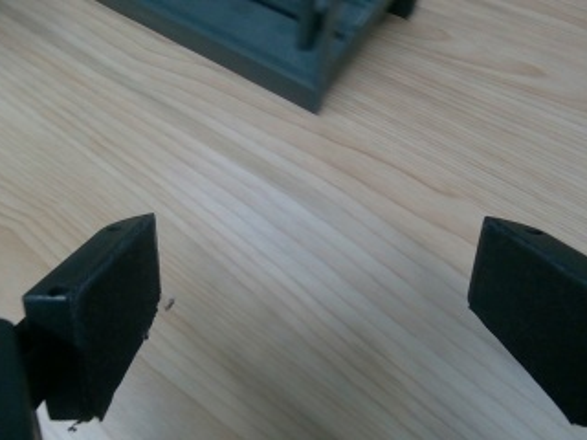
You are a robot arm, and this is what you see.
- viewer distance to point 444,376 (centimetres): 12.5
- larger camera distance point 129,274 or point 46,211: point 46,211
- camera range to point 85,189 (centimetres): 15.8
